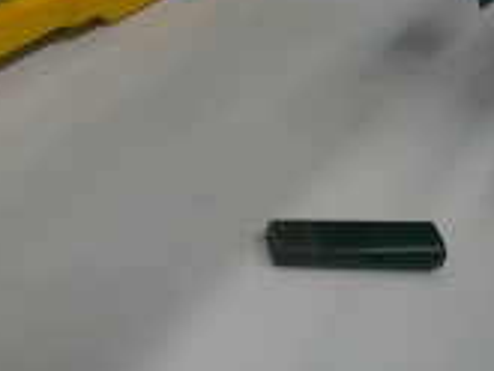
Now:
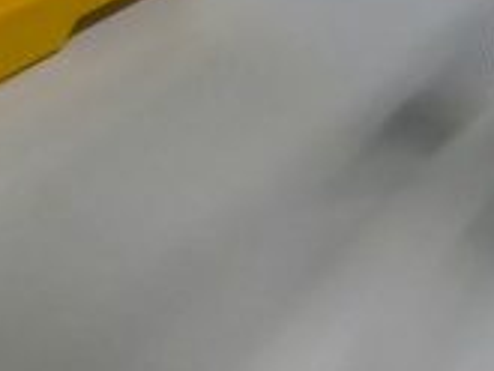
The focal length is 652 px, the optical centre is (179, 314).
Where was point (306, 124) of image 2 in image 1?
[342, 40]
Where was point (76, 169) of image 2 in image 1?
[198, 62]
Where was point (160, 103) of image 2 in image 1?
[242, 26]
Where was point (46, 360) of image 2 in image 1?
[208, 159]
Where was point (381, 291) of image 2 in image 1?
[404, 132]
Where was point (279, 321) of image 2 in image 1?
[343, 145]
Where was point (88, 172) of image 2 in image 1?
[206, 64]
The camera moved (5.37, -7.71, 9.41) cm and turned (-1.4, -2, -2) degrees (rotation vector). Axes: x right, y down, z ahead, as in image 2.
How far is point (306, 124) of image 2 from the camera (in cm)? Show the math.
Same point in image 1: (342, 40)
Lens distortion: small
With the camera's turn undone = (342, 40) rotated by (1.4, 2, 2) degrees = (378, 25)
Parallax in y = 25 - 124 = -99 px
Pixels from centre = 25 - 314 = -289 px
Depth = (focal length * move down - pixels from centre * move ahead) / parallax = (652 * (-7.71) - (-289) * 9.41) / (-99) = (-5026.92 - (-2719.49)) / (-99) = -2307.43 / (-99) = 23.3 cm
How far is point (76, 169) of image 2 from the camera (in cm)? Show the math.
Same point in image 1: (198, 62)
Lens distortion: small
With the camera's turn undone = (198, 62) rotated by (1.4, 2, 2) degrees = (230, 44)
Parallax in x = 230 - 76 = 154 px
Pixels from centre = 230 - 179 = 51 px
Depth = (focal length * move right - pixels from centre * move ahead) / parallax = (652 * 5.37 - 51 * 9.41) / 154 = (3501.24 - 479.91) / 154 = 3021.33 / 154 = 19.6 cm
